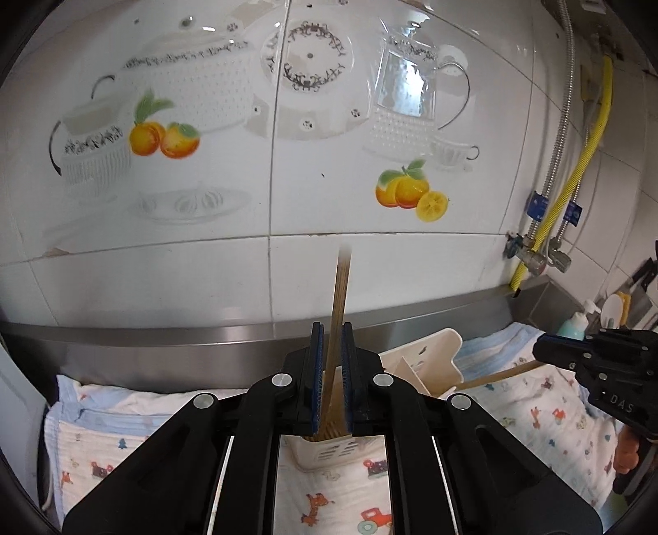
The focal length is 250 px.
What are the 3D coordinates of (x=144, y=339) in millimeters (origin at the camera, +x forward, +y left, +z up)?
(226, 218, -85)

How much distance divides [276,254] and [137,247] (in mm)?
142

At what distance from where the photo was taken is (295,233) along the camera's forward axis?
0.237 meters

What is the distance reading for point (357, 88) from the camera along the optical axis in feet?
0.580

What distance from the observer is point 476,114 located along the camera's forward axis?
0.214 metres

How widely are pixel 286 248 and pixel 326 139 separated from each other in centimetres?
10.9

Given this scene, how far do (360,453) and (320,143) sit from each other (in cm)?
32.0

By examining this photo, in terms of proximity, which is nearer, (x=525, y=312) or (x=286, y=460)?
(x=286, y=460)

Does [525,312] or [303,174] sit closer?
[303,174]

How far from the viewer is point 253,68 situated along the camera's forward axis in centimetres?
14.5

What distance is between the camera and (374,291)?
311 millimetres

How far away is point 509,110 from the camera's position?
0.218 m

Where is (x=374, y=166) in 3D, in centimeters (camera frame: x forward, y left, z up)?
(22.2, -4.0, 9.3)

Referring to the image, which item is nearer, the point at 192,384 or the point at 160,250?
the point at 160,250

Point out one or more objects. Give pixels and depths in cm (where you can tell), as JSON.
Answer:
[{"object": "cream slotted caddy", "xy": [428, 350], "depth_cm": 26.4}, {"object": "blurred wooden chopstick", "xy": [341, 296]}]

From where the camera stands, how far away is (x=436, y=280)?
0.338m

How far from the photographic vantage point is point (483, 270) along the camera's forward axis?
1.206 feet

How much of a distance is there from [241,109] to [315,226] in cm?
12.8
